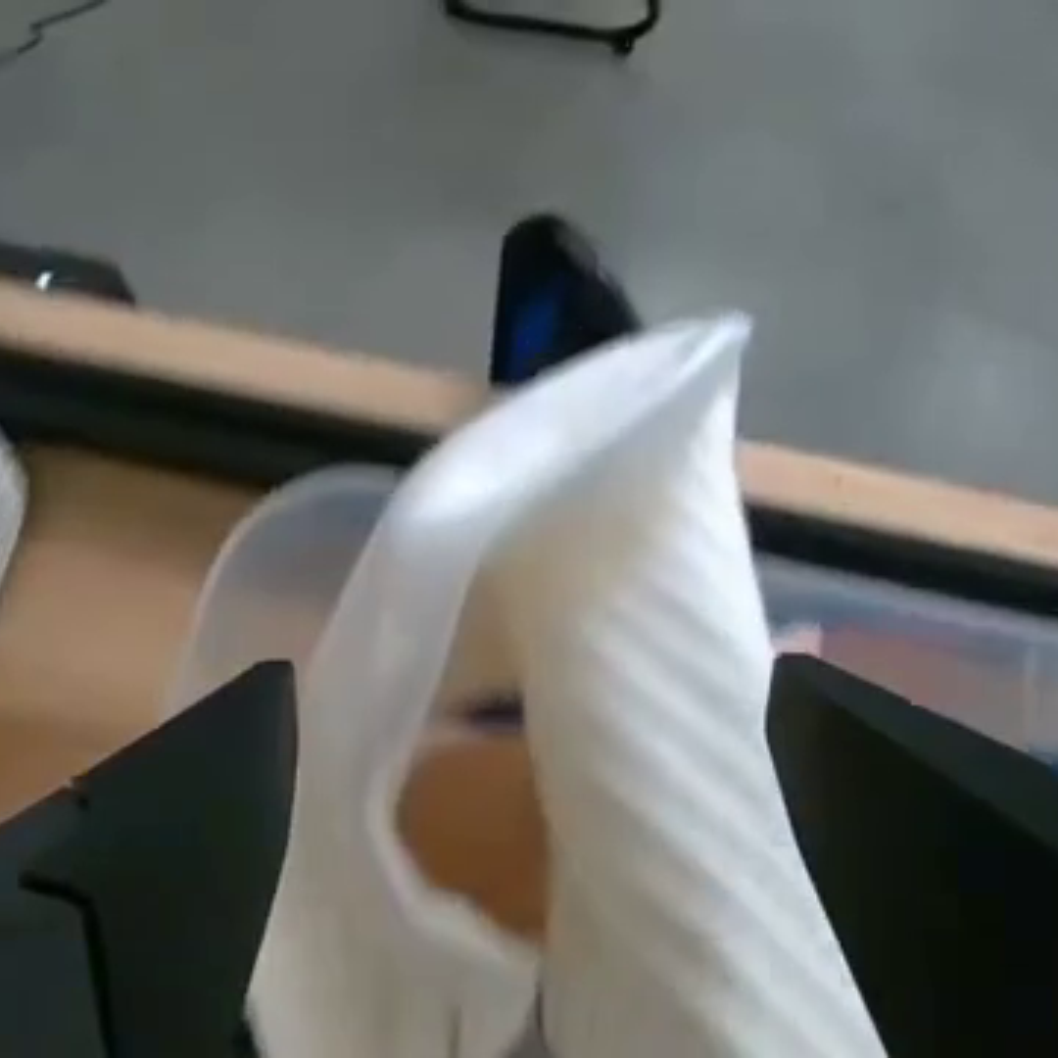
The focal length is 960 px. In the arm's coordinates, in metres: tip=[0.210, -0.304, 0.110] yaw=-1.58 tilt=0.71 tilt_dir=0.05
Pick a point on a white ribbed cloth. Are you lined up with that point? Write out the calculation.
White ribbed cloth: at (642, 794)
Going straight down, the gripper lands at: (529, 774)
Offset right in the picture ≈ 0.021 m
Offset up in the picture ≈ -0.005 m
Picture right, in the arm's axes = (cos(yaw), sin(yaw)) = (cos(-1.58), sin(-1.58)) = (-0.009, -1.000)
Picture up, in the arm's axes = (-sin(yaw), cos(yaw)) = (1.000, -0.009)
Move = offset right × picture right + offset up × picture up = 0.021 × (-0.009, -1.000) + (-0.005) × (1.000, -0.009) = (-0.005, -0.021) m
Goal = tip + move = (0.210, -0.304) + (-0.005, -0.021) = (0.205, -0.325) m
Distance to move = √((-0.005)² + (-0.021)²) = 0.022 m
Lined up (within 0.02 m)? 0.022 ≥ 0.02, so no
